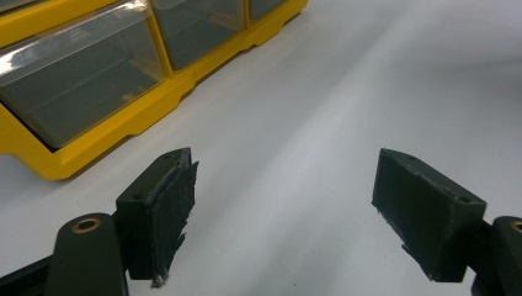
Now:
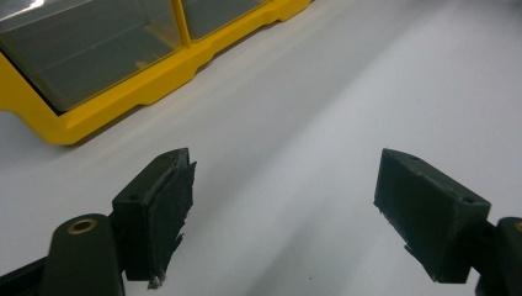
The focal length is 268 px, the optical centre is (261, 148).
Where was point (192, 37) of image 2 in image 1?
[174, 68]
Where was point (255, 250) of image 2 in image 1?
[245, 263]
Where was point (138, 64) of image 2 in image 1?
[125, 97]
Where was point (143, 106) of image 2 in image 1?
[132, 137]
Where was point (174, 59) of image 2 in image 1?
[158, 90]
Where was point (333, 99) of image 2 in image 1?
[308, 115]
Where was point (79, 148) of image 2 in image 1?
[73, 181]
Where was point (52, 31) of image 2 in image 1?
[45, 77]
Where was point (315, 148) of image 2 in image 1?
[295, 163]
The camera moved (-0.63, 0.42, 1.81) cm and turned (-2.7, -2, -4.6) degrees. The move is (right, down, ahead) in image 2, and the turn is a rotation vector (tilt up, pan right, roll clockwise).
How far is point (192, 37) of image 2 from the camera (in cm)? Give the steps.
In image 1: (174, 68)
Lens distortion: small
Without the rotation = (174, 68) rotated by (2.7, 2, 4.6) degrees = (190, 49)
Parallax in y = 49 - 37 = 12 px
Pixels from centre = 49 - 148 = -99 px
Depth = (focal length × move down - pixels from centre × move ahead) / parallax = (268 × 0.42 - (-99) × 1.81) / 12 = (112.56 - (-179.19)) / 12 = 291.75 / 12 = 24.3 cm
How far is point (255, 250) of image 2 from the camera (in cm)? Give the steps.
In image 1: (245, 263)
Lens distortion: small
Without the rotation = (245, 263) rotated by (2.7, 2, 4.6) degrees = (246, 247)
Parallax in x = 246 - 255 = -9 px, too small to triangulate
Depth ≈ 16.7 cm
